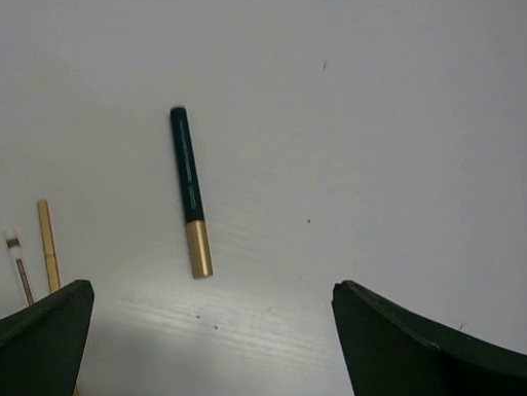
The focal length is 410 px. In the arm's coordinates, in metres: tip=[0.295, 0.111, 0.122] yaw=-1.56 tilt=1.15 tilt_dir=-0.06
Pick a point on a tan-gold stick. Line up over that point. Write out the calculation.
Tan-gold stick: pixel (43, 209)
Where the gripper would land: (182, 316)
Offset right in the picture ≈ -0.097 m
Offset up in the picture ≈ 0.070 m
Picture right, in the arm's axes = (cos(yaw), sin(yaw)) = (cos(-1.56), sin(-1.56)) = (0.011, -1.000)
Picture up, in the arm's axes = (-sin(yaw), cos(yaw)) = (1.000, 0.011)
Move = offset right × picture right + offset up × picture up = -0.097 × (0.011, -1.000) + 0.070 × (1.000, 0.011) = (0.069, 0.098) m
Goal = tip + move = (0.295, 0.111) + (0.069, 0.098) = (0.364, 0.209) m
Distance to move = √(0.069² + 0.098²) = 0.120 m
Lined up before moving (within 0.02 m)? 0.120 ≥ 0.02, so no
